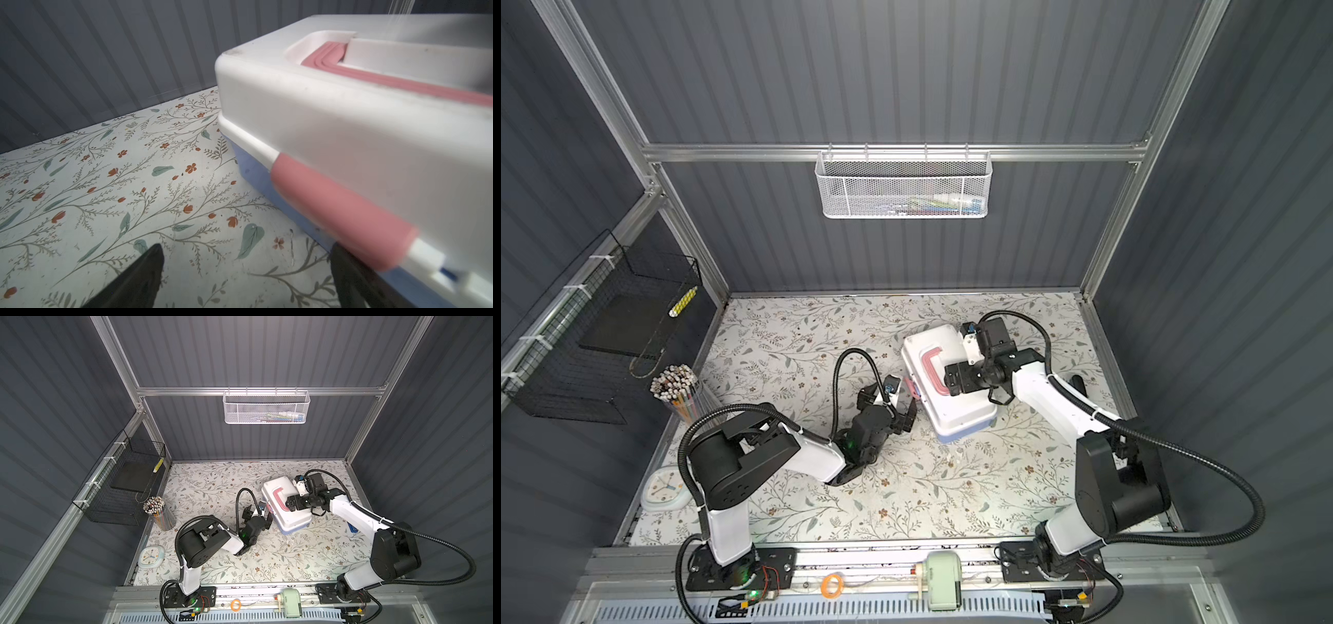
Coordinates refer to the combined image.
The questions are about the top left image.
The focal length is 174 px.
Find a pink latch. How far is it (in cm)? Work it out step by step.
Position in the image: (341, 210)
Endpoints: (327, 231), (351, 190)
Span in the image = sqrt((351 - 327)**2 + (231 - 190)**2) = 48 px
True span ~ 2.2 cm
Depth = focal length * true span / span in the image = 174 * 2.2 / 48 = 8.0 cm
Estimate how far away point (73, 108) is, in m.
0.397
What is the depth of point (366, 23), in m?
0.130
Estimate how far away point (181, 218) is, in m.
0.191
